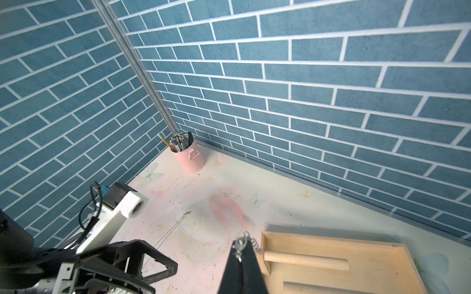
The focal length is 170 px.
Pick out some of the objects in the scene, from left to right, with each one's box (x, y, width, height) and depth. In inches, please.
- pink metal bucket: [173, 139, 32, 34]; 24.3 in
- wooden tray: [257, 232, 170, 62]; 14.2 in
- wooden rod: [264, 251, 85, 19]; 10.5 in

